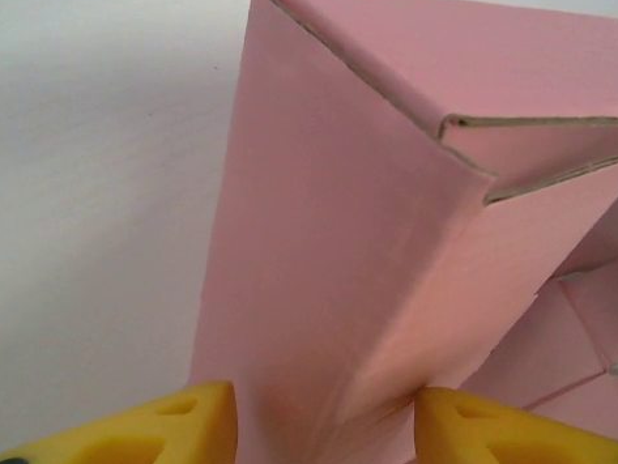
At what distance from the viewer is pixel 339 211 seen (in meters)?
0.066

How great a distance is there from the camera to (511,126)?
0.055 meters

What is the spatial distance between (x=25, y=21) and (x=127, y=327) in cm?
9.7

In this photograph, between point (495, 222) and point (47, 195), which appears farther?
point (47, 195)

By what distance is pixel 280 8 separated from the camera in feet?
0.207

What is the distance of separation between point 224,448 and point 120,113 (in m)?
0.109

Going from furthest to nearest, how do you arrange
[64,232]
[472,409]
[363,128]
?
[64,232], [472,409], [363,128]

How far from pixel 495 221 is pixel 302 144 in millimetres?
26

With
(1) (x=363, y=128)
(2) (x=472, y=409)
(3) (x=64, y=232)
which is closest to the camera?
(1) (x=363, y=128)

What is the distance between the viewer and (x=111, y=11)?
166 mm

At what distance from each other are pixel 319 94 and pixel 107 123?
0.109m

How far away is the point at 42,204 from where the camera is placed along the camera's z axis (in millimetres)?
136

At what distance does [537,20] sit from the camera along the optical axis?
8.8cm

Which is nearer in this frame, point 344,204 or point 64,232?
point 344,204

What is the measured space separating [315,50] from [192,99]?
0.115 meters

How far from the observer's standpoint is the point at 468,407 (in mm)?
80

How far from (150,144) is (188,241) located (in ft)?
0.106

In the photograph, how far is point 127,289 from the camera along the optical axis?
13.7cm

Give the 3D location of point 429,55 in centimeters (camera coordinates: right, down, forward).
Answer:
(1.4, -2.1, 6.0)

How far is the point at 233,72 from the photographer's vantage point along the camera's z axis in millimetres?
178

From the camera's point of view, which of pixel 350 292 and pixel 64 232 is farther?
pixel 64 232

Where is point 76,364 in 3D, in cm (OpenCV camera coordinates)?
(-5.6, 3.2, 12.5)

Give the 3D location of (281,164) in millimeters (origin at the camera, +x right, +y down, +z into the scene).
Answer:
(-4, -10, 73)
